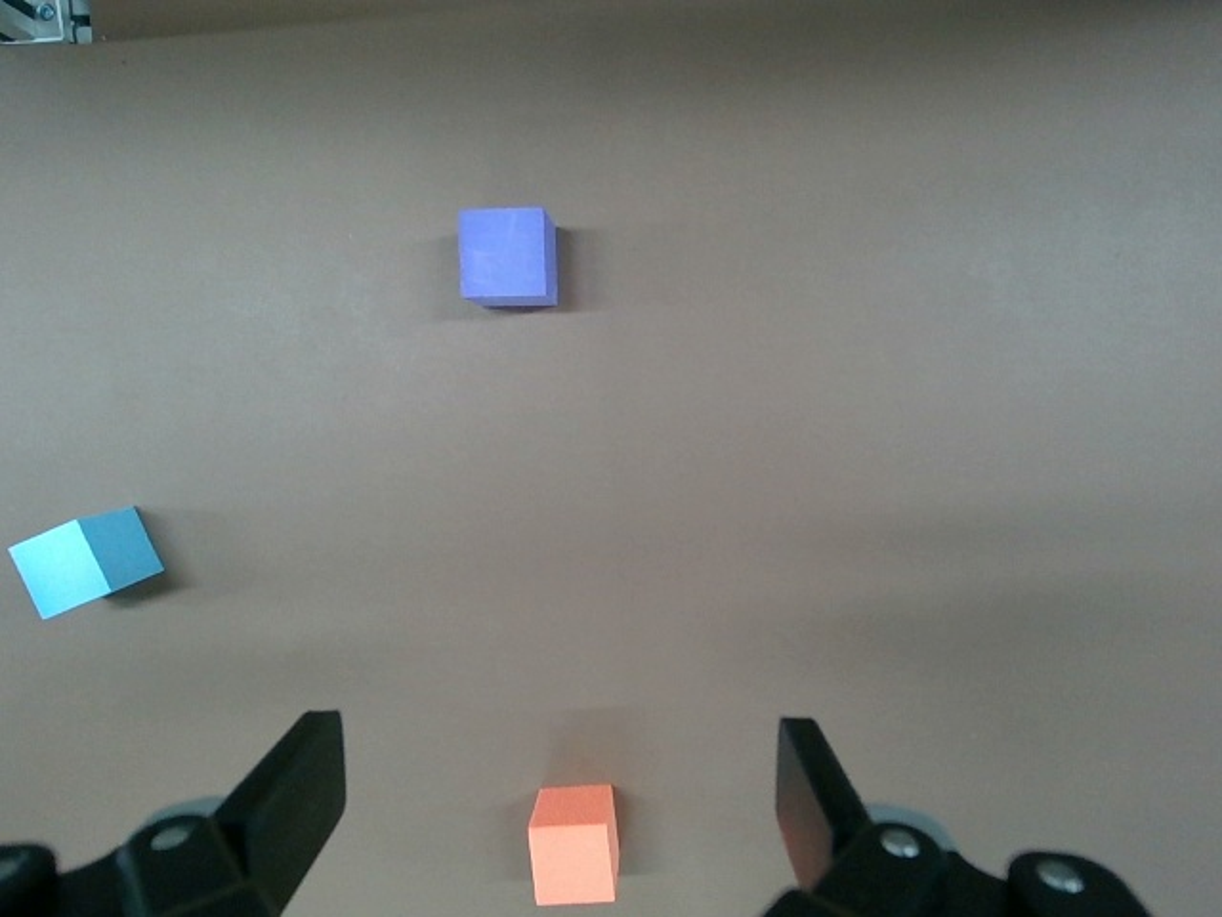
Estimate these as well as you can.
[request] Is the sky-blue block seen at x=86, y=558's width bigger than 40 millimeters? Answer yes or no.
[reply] Yes
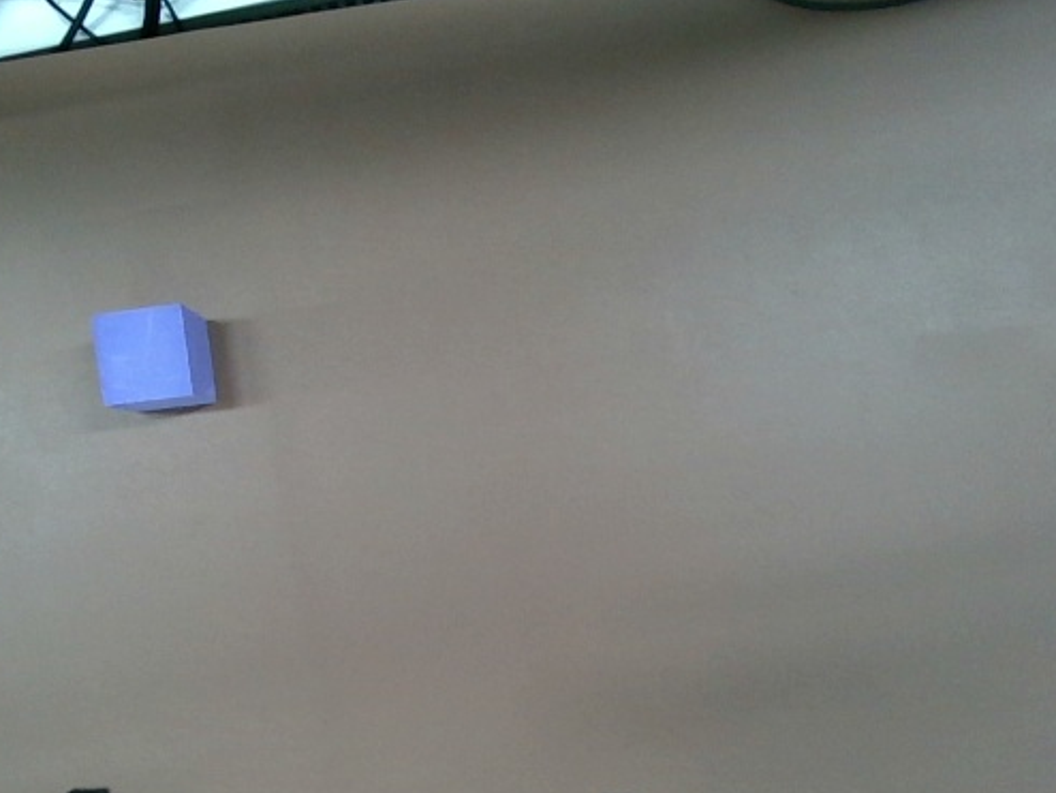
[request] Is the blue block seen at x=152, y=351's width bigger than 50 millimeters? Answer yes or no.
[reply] Yes
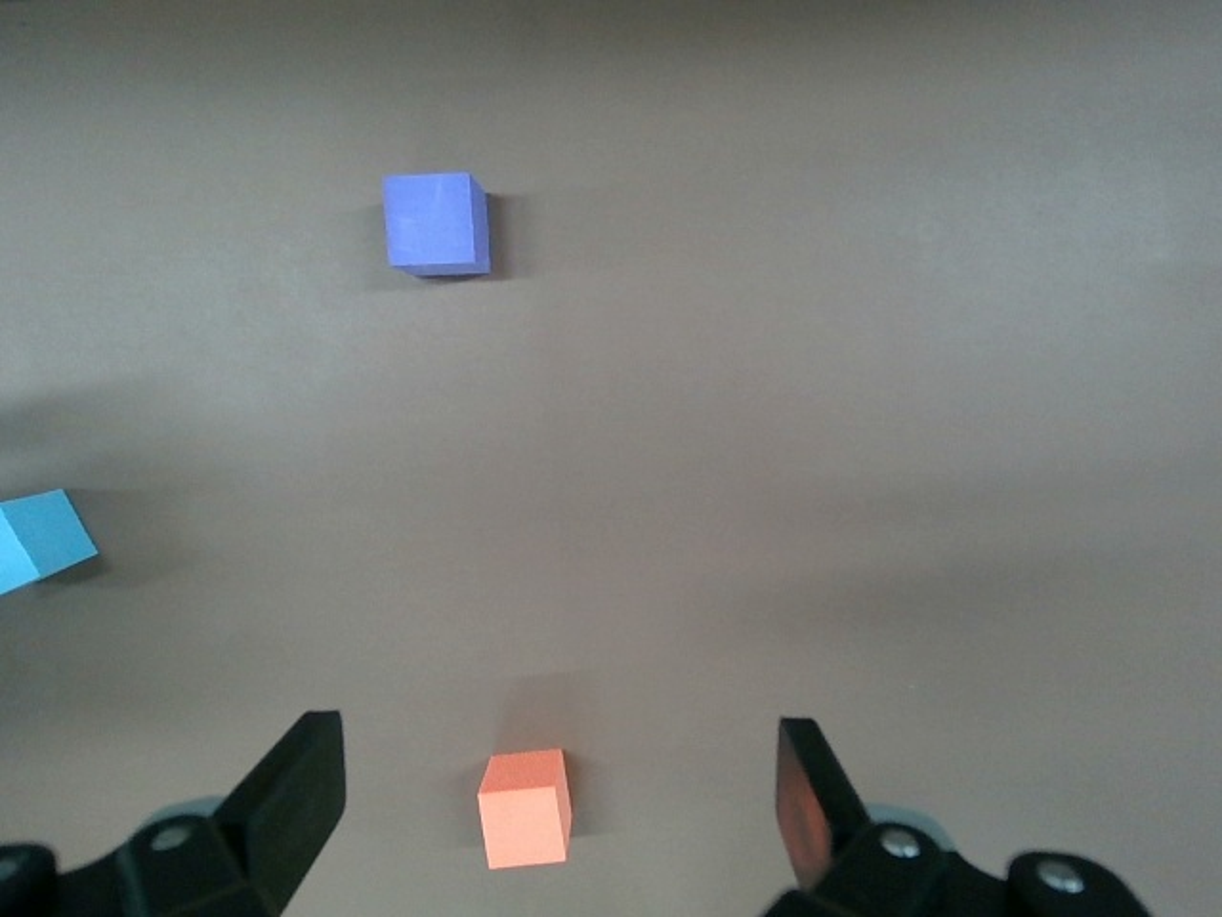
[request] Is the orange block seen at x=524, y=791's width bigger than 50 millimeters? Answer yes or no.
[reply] Yes
